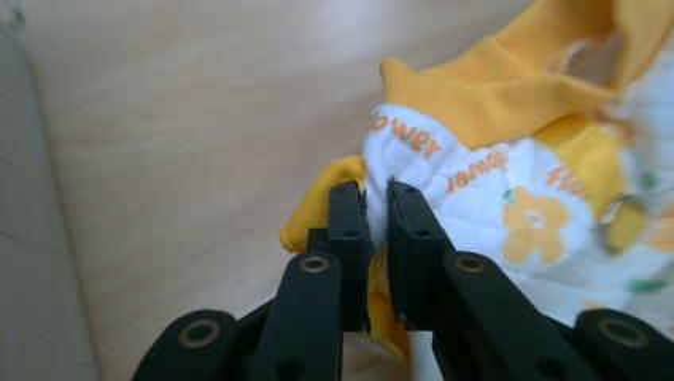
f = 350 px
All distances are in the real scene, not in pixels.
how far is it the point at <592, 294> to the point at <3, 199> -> 6.9 inches
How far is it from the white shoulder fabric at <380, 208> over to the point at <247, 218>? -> 2.7 inches
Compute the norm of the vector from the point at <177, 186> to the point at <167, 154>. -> 0.7 inches
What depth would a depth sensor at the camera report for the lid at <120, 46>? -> No lid in this image
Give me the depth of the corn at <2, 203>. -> Not in frame
